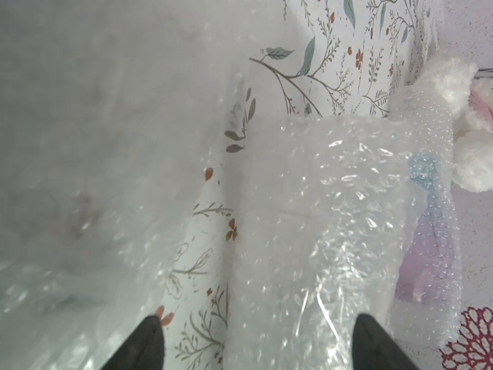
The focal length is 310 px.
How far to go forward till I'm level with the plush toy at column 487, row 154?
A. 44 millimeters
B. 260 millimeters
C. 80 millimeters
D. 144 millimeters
B. 260 millimeters
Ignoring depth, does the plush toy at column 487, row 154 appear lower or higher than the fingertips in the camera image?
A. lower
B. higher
B. higher
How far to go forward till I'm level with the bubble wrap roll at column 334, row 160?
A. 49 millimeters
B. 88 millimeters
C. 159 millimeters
A. 49 millimeters
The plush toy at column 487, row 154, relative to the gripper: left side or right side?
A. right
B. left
A. right
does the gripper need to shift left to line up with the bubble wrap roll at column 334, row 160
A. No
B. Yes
A. No
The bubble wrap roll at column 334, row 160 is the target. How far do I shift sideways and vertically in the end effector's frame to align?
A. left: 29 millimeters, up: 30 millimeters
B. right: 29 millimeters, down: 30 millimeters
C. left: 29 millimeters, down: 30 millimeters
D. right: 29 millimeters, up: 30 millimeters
D. right: 29 millimeters, up: 30 millimeters
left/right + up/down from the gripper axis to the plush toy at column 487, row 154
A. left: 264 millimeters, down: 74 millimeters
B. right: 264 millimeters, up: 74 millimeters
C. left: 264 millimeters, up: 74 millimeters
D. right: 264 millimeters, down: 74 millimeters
D. right: 264 millimeters, down: 74 millimeters
